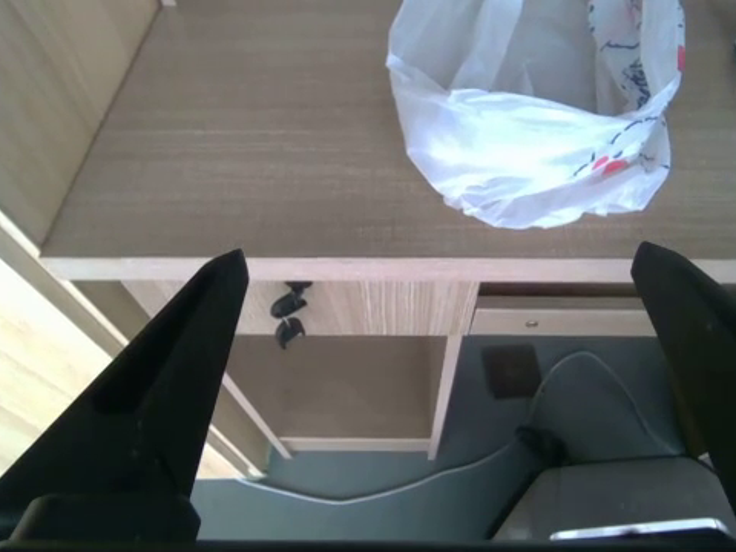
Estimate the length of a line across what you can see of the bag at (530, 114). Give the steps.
Physical size: about 17.4 cm
Edges: (399, 114), (661, 114)
Size in pixels = 661 - 399 = 262 px
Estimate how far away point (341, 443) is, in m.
0.93
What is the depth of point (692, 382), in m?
0.10
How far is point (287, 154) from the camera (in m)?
0.41
